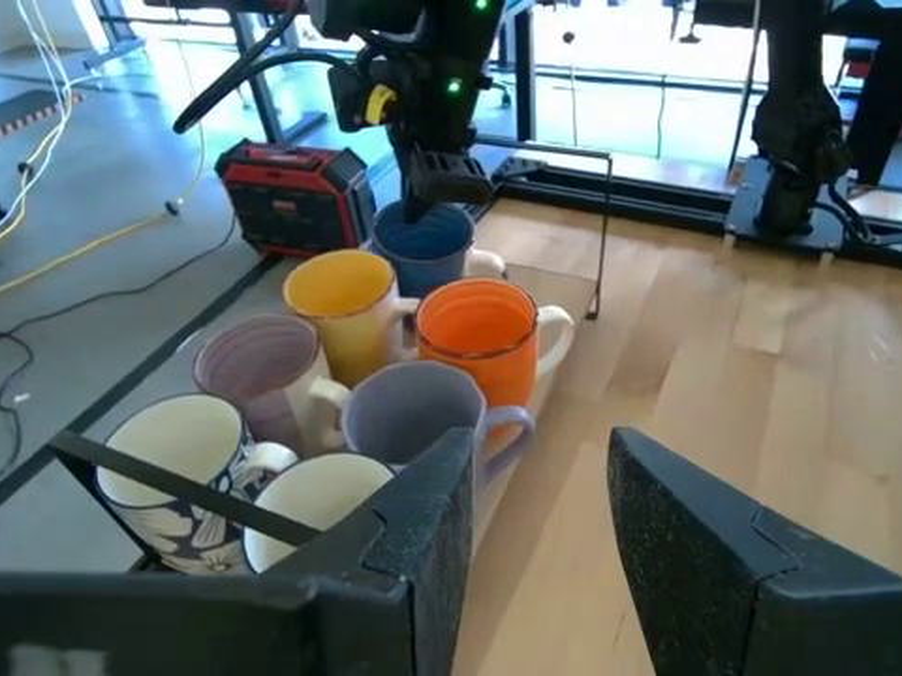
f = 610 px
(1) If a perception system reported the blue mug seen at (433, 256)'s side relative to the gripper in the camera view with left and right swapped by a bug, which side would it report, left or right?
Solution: right
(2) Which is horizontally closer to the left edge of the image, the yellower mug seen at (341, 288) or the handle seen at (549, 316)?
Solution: the yellower mug
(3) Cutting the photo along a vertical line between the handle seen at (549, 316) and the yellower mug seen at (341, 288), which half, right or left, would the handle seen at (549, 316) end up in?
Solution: right
